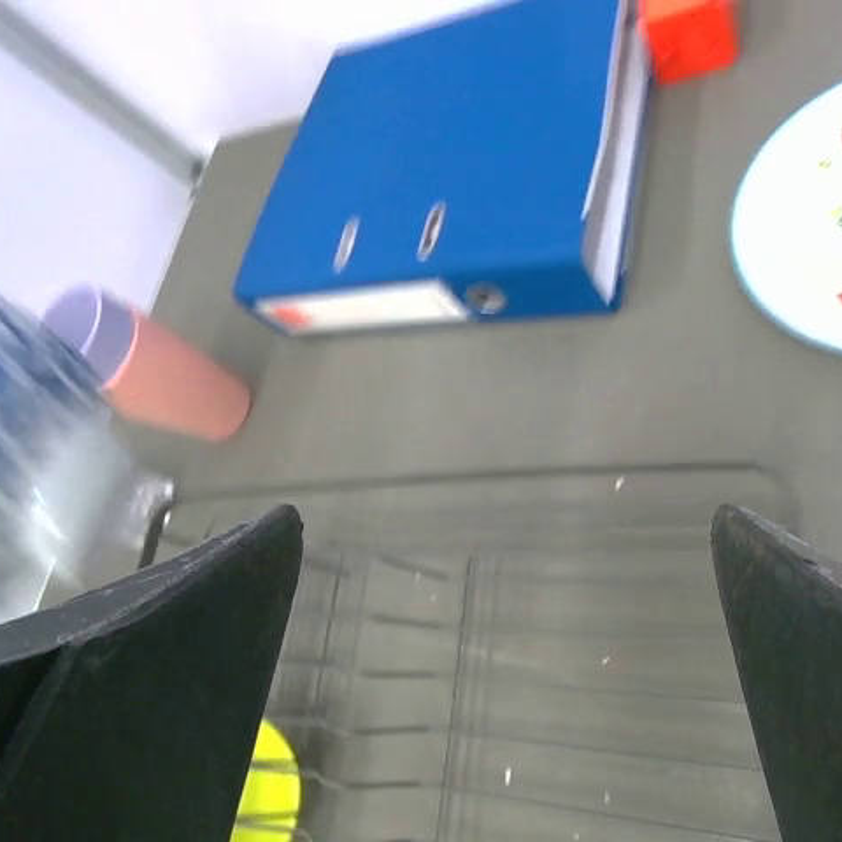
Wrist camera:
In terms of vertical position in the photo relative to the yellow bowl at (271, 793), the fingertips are further up.
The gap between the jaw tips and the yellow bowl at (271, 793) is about 14.9 in.
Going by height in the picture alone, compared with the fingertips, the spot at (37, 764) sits lower.
